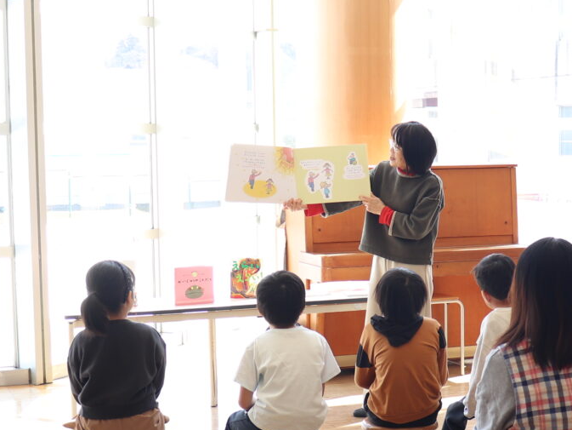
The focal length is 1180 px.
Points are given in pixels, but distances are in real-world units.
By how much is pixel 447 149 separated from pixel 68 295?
337 cm

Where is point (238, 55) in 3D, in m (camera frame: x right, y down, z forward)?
(-0.32, -1.09, 8.24)

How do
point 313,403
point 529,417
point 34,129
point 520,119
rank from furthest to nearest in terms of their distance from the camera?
point 520,119
point 34,129
point 313,403
point 529,417

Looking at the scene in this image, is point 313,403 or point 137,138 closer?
point 313,403

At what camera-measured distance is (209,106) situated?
8.17m

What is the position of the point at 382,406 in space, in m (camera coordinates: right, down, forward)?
(0.35, 0.69, 4.20)

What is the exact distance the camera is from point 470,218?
743 cm

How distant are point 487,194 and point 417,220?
202 cm

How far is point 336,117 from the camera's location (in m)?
7.43

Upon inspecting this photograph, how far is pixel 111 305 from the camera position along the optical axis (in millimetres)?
4084

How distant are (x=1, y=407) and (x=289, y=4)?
311 cm

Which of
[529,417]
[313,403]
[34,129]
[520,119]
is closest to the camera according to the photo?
[529,417]

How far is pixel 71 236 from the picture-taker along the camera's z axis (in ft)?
25.3

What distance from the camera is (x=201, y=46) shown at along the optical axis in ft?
26.6

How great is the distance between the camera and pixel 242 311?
6.12m

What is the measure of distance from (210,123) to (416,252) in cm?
286

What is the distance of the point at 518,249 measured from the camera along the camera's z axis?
7207 mm

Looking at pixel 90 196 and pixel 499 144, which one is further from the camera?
pixel 499 144

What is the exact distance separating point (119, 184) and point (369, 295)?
254 centimetres

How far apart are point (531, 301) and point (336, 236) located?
446cm

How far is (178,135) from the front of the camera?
8.07 meters

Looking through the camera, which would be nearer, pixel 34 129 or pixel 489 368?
pixel 489 368

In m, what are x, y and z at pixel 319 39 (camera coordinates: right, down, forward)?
(0.21, -1.09, 7.47)
